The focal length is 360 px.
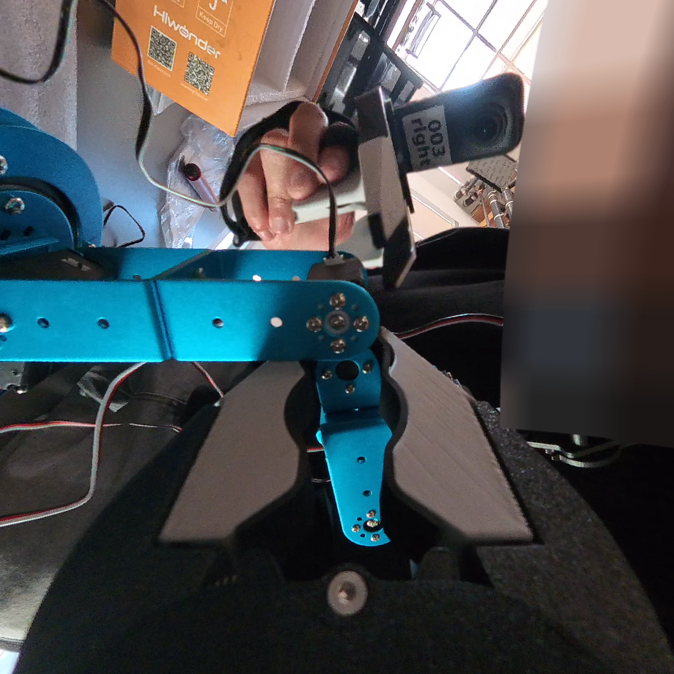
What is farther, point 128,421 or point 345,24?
point 345,24

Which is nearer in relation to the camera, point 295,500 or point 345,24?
point 295,500

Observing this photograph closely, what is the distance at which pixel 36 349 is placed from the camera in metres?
0.111

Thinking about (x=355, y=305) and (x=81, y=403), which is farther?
(x=81, y=403)

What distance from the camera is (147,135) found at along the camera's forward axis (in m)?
0.346

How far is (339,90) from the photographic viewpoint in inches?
83.00

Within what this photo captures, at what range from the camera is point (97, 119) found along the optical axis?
27.7 cm

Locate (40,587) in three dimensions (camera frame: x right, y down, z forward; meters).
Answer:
(-0.273, 0.234, 0.325)

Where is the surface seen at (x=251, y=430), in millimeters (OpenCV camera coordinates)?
(-20, 23, 84)

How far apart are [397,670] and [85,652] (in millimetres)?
43

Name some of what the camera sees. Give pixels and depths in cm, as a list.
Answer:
- long blue link (157, 319): 10.7 cm
- short blue bracket (357, 467): 12.8 cm
- orange box (198, 17): 23.4 cm

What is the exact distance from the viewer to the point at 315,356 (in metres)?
0.111

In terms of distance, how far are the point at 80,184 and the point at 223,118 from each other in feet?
0.480

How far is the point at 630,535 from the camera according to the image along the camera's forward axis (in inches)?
6.32

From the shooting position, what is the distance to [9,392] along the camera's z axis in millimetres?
334

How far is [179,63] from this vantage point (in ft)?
0.816

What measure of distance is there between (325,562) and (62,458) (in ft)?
1.084

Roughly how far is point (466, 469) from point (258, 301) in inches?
2.78
